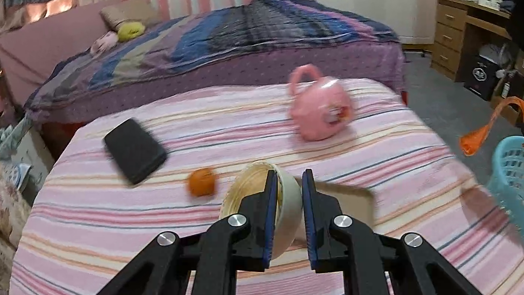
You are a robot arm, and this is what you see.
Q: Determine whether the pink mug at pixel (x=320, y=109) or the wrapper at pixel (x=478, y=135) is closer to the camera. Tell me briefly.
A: The wrapper is in front.
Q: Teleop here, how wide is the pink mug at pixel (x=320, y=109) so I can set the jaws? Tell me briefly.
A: Probably around 3.2 inches.
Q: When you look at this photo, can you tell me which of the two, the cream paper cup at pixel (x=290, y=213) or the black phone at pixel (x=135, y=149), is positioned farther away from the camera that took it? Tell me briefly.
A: The black phone is further away.
